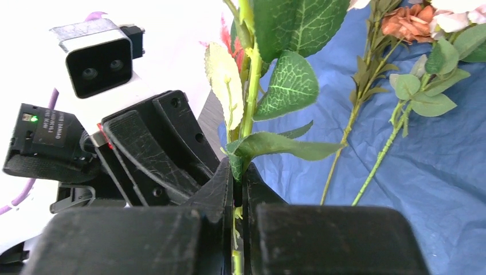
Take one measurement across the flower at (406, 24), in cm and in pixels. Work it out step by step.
Physical size ≈ 6.3 cm
Edge pixels: (381, 24), (428, 24)
Size in the image = 428 − 381 = 47 px
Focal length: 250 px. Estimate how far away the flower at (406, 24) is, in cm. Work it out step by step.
Distance from the camera = focal length × physical size / size in the image = 250 × 6.3 / 47 = 33.5 cm
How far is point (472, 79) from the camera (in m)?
0.285
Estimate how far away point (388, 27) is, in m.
0.337
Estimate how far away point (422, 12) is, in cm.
30.3
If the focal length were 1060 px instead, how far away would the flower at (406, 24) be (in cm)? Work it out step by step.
Distance from the camera = focal length × physical size / size in the image = 1060 × 6.3 / 47 = 142.1 cm
